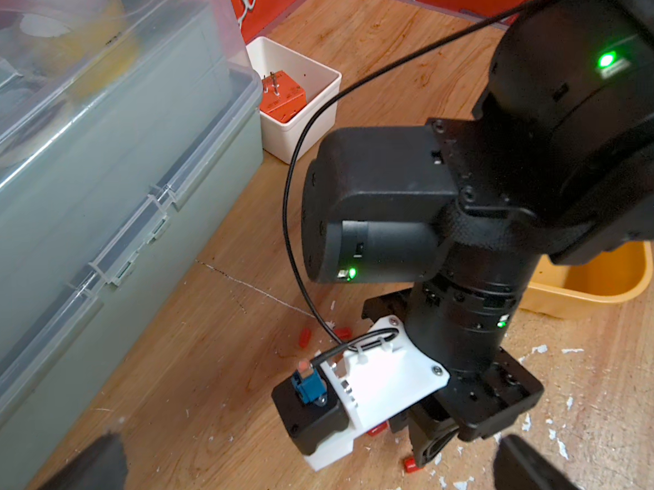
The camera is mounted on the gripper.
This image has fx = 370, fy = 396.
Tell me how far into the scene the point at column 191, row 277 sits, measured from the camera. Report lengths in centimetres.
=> 40.3 cm
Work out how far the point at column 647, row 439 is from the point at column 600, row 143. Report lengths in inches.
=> 12.2 in
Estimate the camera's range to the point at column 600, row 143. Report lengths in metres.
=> 0.132 m
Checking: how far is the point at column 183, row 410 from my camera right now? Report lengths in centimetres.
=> 33.6 cm
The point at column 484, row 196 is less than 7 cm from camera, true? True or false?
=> false
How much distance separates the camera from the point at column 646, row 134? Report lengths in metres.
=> 0.129 m
